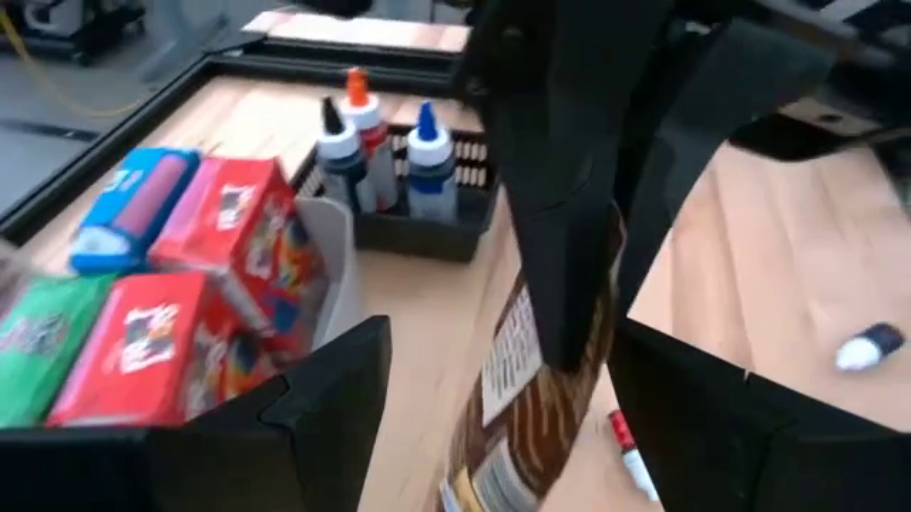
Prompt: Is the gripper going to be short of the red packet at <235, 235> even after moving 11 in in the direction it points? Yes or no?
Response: No.

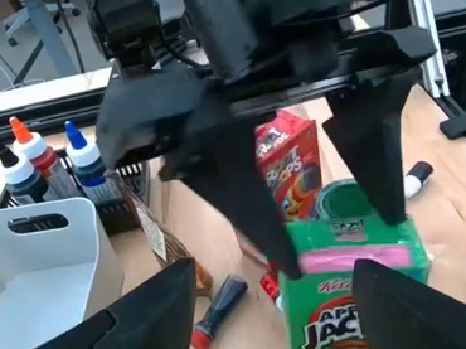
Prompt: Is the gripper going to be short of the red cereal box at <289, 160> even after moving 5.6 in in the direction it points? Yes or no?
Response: Yes.

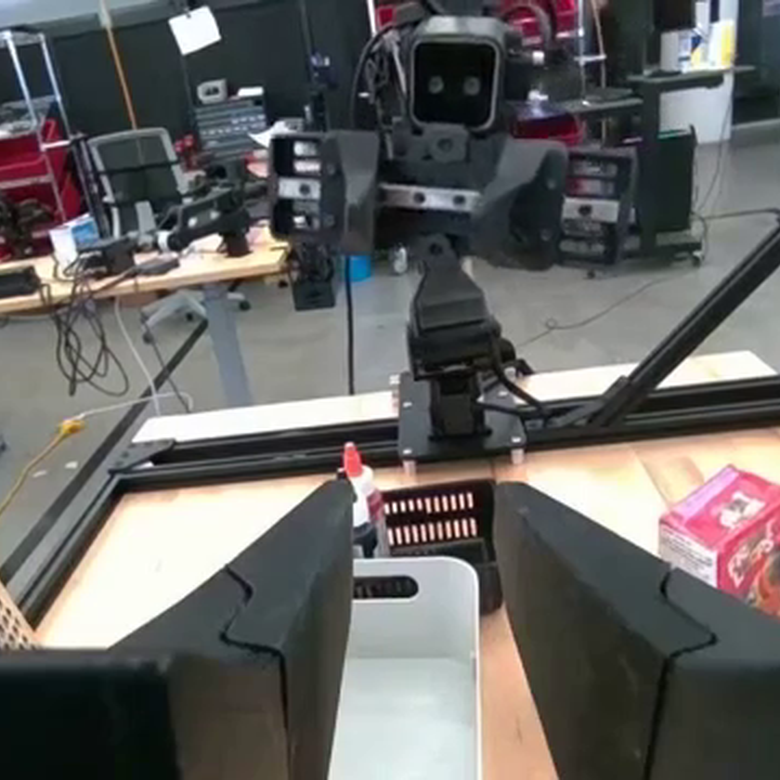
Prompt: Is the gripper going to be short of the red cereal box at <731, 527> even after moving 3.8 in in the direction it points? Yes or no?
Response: Yes.

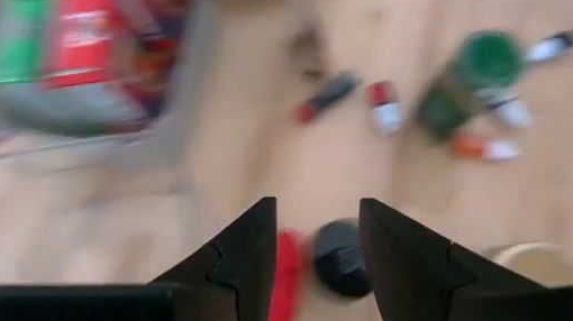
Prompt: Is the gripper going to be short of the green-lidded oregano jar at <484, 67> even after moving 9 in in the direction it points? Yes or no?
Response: No.

